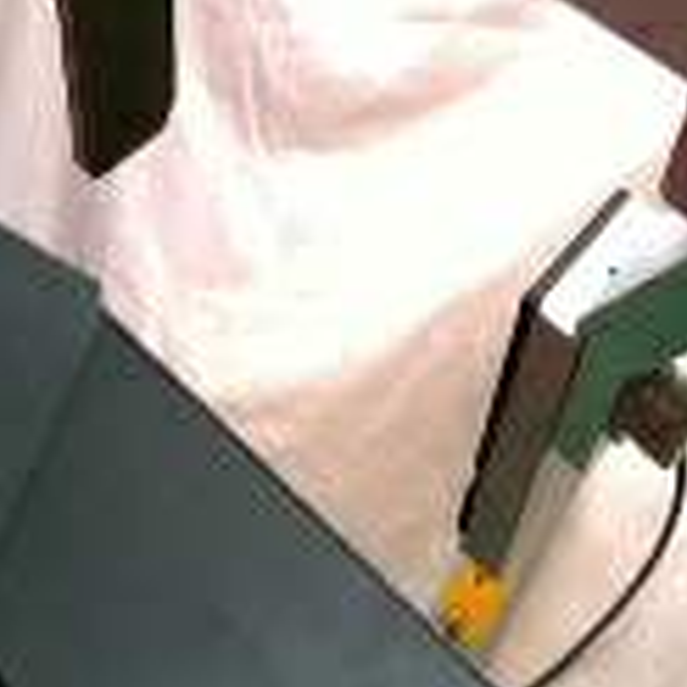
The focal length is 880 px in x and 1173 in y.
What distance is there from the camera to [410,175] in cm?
68.4

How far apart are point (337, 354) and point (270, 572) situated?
164 millimetres

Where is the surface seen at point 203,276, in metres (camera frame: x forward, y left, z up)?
(0.725, 0.116, 0.041)

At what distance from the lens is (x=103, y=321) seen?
650 mm

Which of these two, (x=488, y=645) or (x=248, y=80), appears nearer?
(x=488, y=645)

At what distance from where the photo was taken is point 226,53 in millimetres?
767

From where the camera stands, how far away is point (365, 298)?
65.9 cm

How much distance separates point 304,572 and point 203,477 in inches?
3.39

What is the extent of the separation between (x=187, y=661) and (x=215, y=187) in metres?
0.353

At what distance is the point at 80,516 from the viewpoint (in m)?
0.537

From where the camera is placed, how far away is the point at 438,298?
0.629 m

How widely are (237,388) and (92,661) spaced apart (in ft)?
0.765

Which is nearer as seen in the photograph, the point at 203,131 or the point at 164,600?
the point at 164,600

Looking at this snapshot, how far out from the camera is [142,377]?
2.015ft

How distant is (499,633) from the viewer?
595mm

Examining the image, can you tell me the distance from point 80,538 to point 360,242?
275 millimetres

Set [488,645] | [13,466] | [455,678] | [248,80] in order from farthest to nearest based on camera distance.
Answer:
[248,80] > [488,645] > [13,466] > [455,678]

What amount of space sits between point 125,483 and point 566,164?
33.9cm

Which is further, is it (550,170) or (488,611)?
(550,170)

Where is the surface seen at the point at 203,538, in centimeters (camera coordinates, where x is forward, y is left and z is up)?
(53.5, 8.7, -9.1)

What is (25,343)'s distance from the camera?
0.569 m

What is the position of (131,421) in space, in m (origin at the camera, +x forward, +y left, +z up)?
(0.589, 0.146, -0.040)

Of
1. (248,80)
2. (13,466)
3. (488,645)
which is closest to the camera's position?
(13,466)
